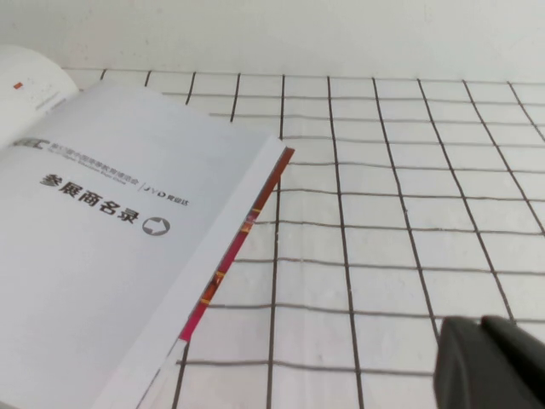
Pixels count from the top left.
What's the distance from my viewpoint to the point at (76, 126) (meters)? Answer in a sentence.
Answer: The distance between the lens and the point at (76, 126) is 0.454 meters.
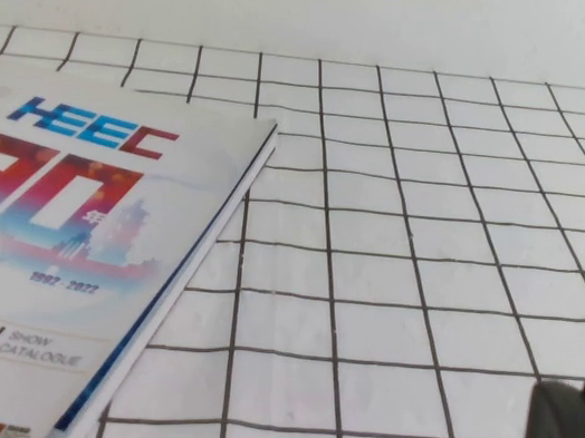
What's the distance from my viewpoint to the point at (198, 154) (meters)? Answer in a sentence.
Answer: The distance between the lens and the point at (198, 154) is 0.418 meters.
